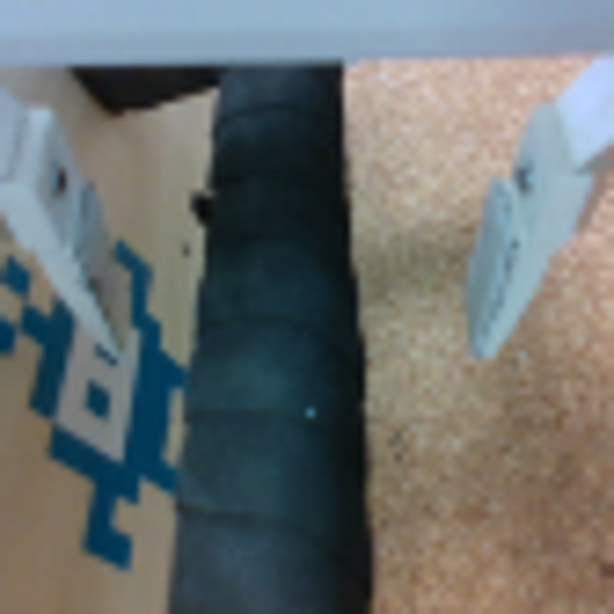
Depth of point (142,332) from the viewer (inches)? Around 9in
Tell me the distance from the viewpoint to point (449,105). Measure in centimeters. Around 37cm
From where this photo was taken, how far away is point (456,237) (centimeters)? Around 32cm
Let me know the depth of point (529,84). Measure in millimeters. Around 353mm
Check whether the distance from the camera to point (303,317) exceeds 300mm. No
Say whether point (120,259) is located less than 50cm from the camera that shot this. Yes
